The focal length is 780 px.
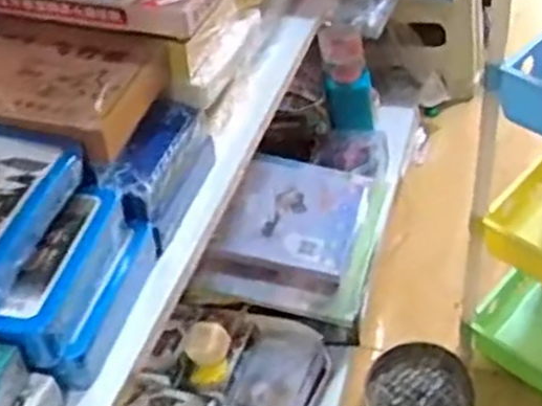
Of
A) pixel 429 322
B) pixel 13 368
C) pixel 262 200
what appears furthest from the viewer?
pixel 429 322

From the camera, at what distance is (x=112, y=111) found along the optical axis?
0.490m

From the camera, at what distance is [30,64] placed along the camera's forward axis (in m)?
0.515

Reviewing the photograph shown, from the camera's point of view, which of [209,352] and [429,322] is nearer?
[209,352]

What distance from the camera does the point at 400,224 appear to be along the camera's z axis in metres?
1.304

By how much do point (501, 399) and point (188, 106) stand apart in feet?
2.210

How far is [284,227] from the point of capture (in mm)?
1024

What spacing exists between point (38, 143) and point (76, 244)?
6.3 cm

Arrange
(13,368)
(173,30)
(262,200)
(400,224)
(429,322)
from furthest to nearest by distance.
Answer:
(400,224) > (429,322) > (262,200) > (173,30) > (13,368)

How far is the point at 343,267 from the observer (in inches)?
38.86

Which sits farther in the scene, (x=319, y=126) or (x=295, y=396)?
(x=319, y=126)

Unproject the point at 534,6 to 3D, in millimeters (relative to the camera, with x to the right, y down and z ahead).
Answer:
(601, -453, 1712)

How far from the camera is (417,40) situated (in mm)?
1369

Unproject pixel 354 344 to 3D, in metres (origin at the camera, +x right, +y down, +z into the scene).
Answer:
(0.110, 0.184, 1.021)

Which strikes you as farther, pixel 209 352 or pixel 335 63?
pixel 335 63

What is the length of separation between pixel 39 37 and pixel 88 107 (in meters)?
0.084

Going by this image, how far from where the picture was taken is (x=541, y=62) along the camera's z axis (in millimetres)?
797

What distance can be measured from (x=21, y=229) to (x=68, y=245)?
0.032 m

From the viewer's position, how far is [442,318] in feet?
3.883

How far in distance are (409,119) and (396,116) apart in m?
0.030

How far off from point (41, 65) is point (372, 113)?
80.4 cm

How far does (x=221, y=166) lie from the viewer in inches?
23.21

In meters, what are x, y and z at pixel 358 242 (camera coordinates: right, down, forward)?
(0.112, 0.050, 0.997)
